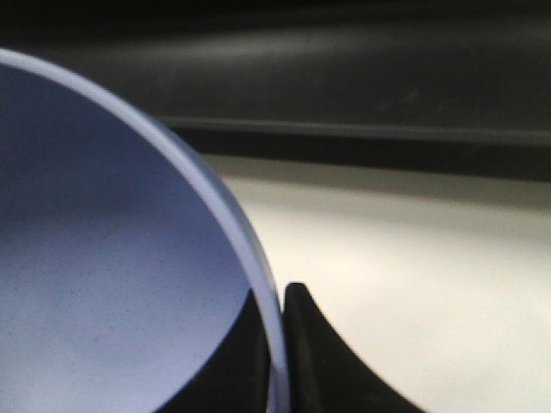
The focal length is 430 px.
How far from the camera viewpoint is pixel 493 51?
26.2cm

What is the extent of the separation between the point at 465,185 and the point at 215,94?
0.19 metres

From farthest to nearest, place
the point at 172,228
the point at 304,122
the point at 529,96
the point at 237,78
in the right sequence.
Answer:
1. the point at 237,78
2. the point at 304,122
3. the point at 529,96
4. the point at 172,228

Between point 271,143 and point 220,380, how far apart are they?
0.24 m

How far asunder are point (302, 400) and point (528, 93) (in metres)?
0.24

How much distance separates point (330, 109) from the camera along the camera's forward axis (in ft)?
0.92

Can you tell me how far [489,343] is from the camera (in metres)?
0.32

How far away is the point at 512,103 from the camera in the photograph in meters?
0.25

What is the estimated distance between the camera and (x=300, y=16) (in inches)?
12.57

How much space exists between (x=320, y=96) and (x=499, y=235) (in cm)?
15.7

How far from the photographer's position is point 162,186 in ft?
0.43

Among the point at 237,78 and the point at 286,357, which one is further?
the point at 237,78

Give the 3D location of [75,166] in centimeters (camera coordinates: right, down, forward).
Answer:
(-6.2, -1.2, 13.7)

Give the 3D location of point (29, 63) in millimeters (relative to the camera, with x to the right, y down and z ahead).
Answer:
(-52, -30, 93)

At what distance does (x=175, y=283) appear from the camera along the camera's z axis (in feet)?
0.47

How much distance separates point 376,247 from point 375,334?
0.07 metres

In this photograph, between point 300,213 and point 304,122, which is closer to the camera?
point 304,122

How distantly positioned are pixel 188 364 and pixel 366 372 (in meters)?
0.09

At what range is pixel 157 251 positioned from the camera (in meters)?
0.14

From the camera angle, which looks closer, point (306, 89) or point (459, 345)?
point (306, 89)

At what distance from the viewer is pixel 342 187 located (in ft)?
1.13

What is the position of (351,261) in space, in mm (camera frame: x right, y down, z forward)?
(61, 44, 352)

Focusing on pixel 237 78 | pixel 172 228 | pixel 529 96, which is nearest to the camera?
pixel 172 228
